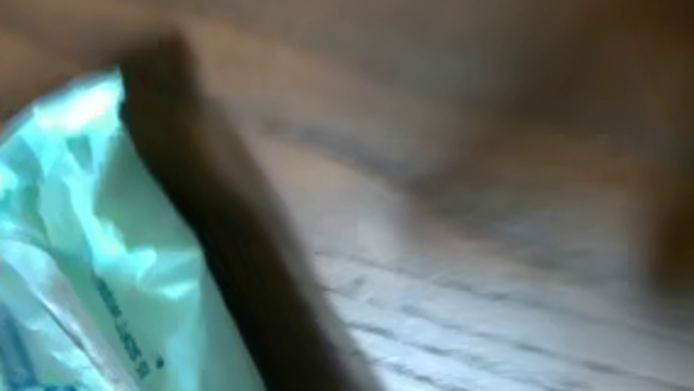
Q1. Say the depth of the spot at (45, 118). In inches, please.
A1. 5.0 inches

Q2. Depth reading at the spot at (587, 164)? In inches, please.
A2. 4.4 inches

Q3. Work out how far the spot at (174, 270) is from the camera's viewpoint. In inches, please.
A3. 4.9 inches

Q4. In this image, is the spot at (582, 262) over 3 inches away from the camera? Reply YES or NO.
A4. YES

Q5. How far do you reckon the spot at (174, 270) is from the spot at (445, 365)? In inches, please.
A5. 1.8 inches

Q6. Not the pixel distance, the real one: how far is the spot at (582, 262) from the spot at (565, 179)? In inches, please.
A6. 0.5 inches

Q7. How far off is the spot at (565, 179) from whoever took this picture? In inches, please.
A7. 4.5 inches

